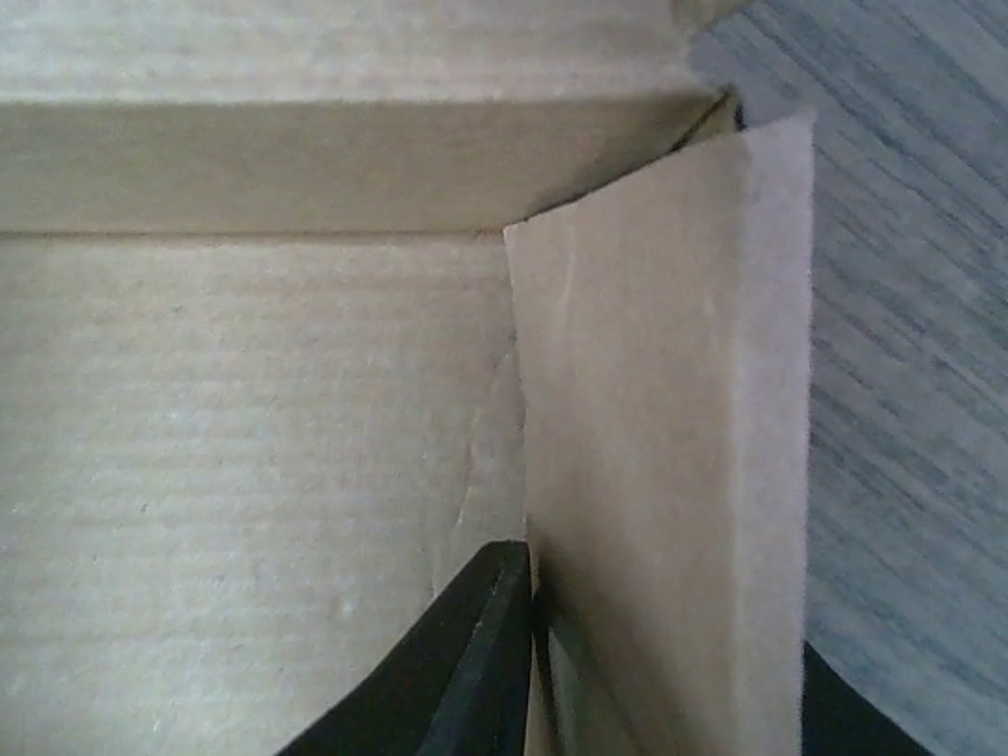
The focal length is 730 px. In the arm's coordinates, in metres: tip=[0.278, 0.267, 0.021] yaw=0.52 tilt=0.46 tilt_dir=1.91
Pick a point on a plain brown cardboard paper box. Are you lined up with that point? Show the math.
Plain brown cardboard paper box: at (262, 421)
Going straight down, the gripper lands at: (601, 585)
Error right in the image: about -0.047 m
Error up in the image: about 0.021 m
Image right, in the arm's axes = (cos(yaw), sin(yaw)) = (cos(0.52), sin(0.52)) = (0.868, 0.497)
Image up, in the arm's axes = (-sin(yaw), cos(yaw)) = (-0.497, 0.868)
Move = error right * image right + error up * image up = -0.047 * (0.868, 0.497) + 0.021 * (-0.497, 0.868) = (-0.051, -0.005) m
New position = tip + move = (0.278, 0.267) + (-0.051, -0.005) = (0.227, 0.262) m
Distance to move = sqrt((-0.051)^2 + (-0.005)^2) = 0.051 m
Lined up (within 0.02 m)? 0.051 >= 0.02, so no
